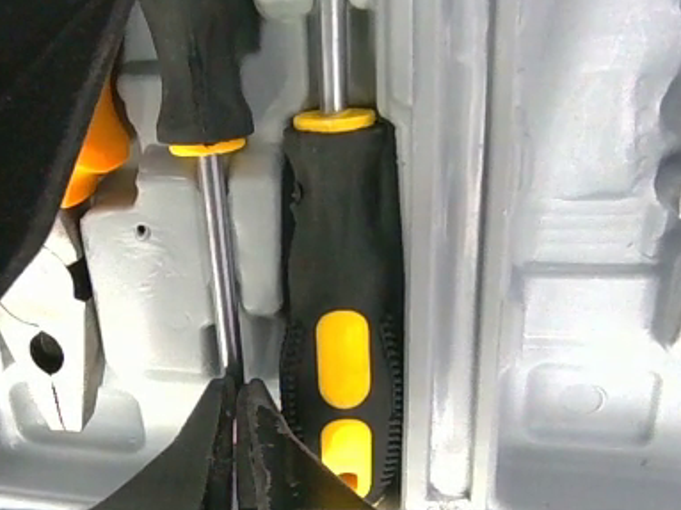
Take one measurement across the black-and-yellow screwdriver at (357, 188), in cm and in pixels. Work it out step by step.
True size ≈ 1.9 cm
Endpoints: (289, 187), (398, 189)
Apparent size = √((398 − 289)² + (189 − 187)²) = 109 px
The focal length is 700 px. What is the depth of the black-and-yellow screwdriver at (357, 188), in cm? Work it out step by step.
Distance from the camera = focal length × true size ÷ apparent size = 700 × 1.9 ÷ 109 = 12.2 cm
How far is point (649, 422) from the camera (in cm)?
13.9
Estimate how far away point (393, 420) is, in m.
0.134
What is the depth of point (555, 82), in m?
0.116
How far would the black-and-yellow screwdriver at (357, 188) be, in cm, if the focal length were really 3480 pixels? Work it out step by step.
Distance from the camera = focal length × true size ÷ apparent size = 3480 × 1.9 ÷ 109 = 60.7 cm
